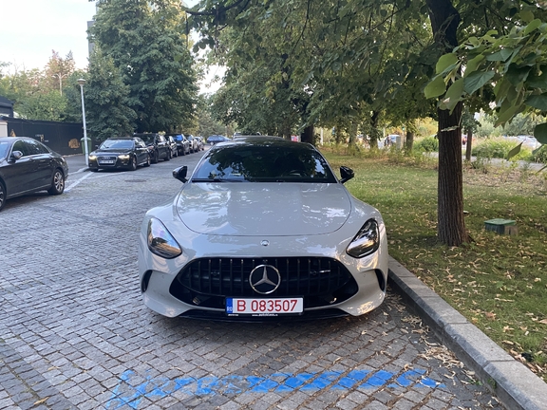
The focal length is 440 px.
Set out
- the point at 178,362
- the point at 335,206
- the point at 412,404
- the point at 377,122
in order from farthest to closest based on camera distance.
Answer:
the point at 377,122, the point at 335,206, the point at 178,362, the point at 412,404

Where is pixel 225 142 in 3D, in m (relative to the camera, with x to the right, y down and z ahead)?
(-0.66, -0.85, 6.07)

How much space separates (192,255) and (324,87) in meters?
3.77

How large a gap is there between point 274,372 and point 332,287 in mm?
793

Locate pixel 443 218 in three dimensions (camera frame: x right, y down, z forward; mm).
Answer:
(2317, 188, 6043)

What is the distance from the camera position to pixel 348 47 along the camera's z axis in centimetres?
551

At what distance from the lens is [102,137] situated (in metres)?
28.9

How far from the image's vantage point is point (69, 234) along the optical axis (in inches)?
286

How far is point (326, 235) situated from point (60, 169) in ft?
34.5

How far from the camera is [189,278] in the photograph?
3.43 metres

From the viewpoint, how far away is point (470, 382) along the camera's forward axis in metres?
2.96

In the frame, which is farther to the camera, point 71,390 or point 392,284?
point 392,284

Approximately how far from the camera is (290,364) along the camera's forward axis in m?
3.22

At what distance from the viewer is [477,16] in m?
5.40

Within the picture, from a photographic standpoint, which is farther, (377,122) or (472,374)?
(377,122)

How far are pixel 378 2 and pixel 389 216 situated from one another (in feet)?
13.1

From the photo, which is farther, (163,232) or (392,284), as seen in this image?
(392,284)

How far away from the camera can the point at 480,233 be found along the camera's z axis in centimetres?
659

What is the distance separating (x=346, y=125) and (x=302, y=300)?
15.9 meters

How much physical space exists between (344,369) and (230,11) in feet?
18.3

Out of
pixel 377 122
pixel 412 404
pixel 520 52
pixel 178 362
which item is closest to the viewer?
pixel 520 52

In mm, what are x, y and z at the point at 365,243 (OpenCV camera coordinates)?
(759, 318, 3660)

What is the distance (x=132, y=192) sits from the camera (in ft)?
41.5
